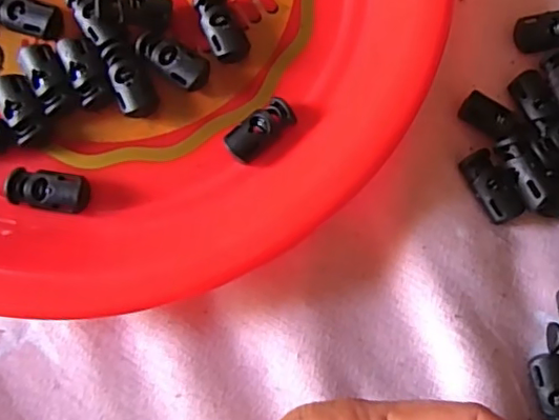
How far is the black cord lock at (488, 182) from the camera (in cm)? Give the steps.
Opposite edges: (471, 153), (515, 220)
True size: about 2.9 cm
Apparent size = sqrt((515 - 471)^2 + (220 - 153)^2) = 80 px
Focal length: about 620 px
Distance from the camera = focal length * true size / apparent size = 620 * 2.9 / 80 = 22.5 cm
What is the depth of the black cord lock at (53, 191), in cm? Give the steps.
Opposite edges: (4, 184), (90, 198)
True size: about 3.1 cm
Apparent size = sqrt((90 - 4)^2 + (198 - 184)^2) = 87 px
Distance from the camera = focal length * true size / apparent size = 620 * 3.1 / 87 = 22.1 cm
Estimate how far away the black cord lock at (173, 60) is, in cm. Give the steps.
Opposite edges: (138, 39), (207, 82)
True size: about 3.1 cm
Apparent size = sqrt((207 - 138)^2 + (82 - 39)^2) = 81 px
Distance from the camera = focal length * true size / apparent size = 620 * 3.1 / 81 = 23.7 cm
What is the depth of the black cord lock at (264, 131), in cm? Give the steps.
Opposite edges: (231, 154), (289, 105)
True size: about 2.8 cm
Apparent size = sqrt((289 - 231)^2 + (154 - 105)^2) = 76 px
Distance from the camera = focal length * true size / apparent size = 620 * 2.8 / 76 = 22.8 cm
